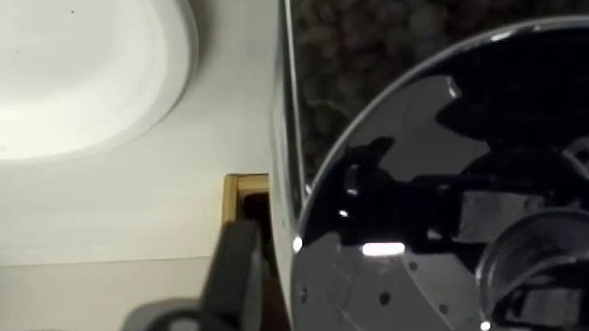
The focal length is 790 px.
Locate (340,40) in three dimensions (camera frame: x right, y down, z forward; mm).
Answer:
(12, -32, 200)

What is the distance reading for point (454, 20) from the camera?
7.47 inches

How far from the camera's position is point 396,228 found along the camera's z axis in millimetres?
174

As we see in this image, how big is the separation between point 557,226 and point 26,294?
0.501 m

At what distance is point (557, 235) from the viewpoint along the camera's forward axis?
0.161 meters

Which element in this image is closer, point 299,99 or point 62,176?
point 299,99

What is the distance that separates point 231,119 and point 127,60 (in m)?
0.078

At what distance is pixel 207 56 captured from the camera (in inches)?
14.06

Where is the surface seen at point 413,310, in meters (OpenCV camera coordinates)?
(0.027, 0.032, 0.175)

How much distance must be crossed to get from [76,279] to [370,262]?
0.451 m

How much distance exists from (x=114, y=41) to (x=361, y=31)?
0.168m

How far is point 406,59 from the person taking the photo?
0.628ft

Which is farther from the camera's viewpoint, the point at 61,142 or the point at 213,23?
the point at 61,142

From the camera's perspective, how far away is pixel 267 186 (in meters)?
0.453

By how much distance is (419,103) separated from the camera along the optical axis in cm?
17.0

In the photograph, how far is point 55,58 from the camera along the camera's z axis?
1.163 feet

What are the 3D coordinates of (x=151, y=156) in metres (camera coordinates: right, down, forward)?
(-0.079, -0.005, 0.440)

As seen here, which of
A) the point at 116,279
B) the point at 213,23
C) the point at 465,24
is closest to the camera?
the point at 465,24

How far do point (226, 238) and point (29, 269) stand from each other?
0.488 metres

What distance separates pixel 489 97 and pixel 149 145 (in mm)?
289

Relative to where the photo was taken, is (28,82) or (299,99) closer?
(299,99)

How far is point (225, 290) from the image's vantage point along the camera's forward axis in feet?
0.422

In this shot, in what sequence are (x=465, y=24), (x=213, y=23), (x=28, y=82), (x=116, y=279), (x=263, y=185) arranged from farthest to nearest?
1. (x=116, y=279)
2. (x=263, y=185)
3. (x=28, y=82)
4. (x=213, y=23)
5. (x=465, y=24)
